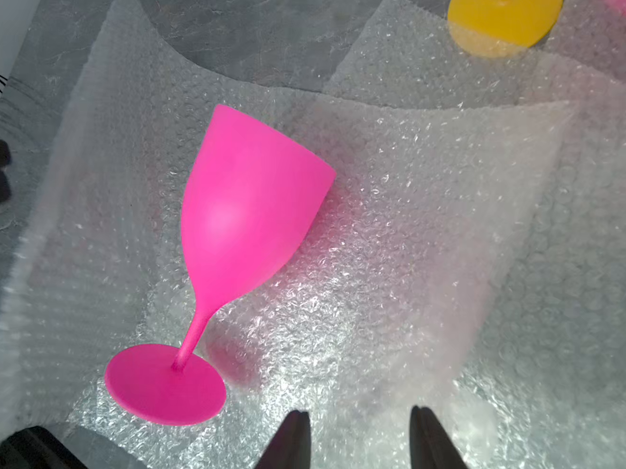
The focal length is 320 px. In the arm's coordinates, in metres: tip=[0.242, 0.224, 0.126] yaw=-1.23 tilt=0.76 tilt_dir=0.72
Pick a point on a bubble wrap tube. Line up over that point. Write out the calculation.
Bubble wrap tube: pixel (350, 339)
Where the gripper would land: (421, 372)
Offset right in the image ≈ -0.047 m
Offset up in the image ≈ 0.017 m
Image right, in the arm's axes = (cos(yaw), sin(yaw)) = (cos(-1.23), sin(-1.23)) = (0.334, -0.942)
Image up, in the arm's axes = (-sin(yaw), cos(yaw)) = (0.942, 0.334)
Move = offset right · image right + offset up · image up = -0.047 · (0.334, -0.942) + 0.017 · (0.942, 0.334) = (0.000, 0.050) m
Target = tip + move = (0.242, 0.224) + (0.000, 0.050) = (0.242, 0.274) m
Length of the move = √(0.000² + 0.050²) = 0.050 m
Lined up already (within 0.02 m)? 0.050 ≥ 0.02, so no
